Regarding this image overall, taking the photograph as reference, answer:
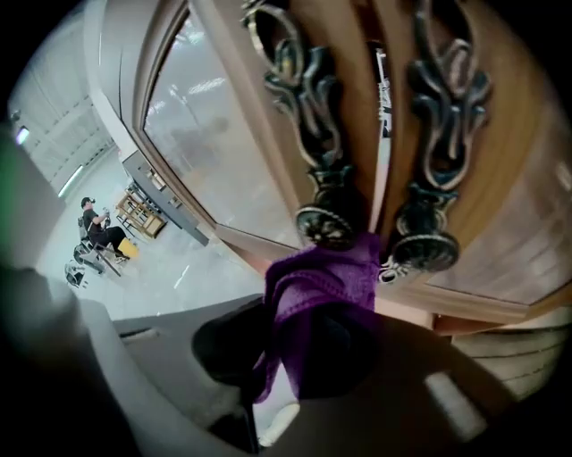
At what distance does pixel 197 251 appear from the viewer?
1.03 meters

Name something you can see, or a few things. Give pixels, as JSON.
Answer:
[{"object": "door handles", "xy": [308, 135]}, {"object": "purple cloth", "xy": [323, 279]}, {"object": "sink cabinet", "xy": [523, 197]}]

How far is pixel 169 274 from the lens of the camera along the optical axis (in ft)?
3.24

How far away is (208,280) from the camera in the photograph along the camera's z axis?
0.82 meters

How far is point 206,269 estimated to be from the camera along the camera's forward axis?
887 mm

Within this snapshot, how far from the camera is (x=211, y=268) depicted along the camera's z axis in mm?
877
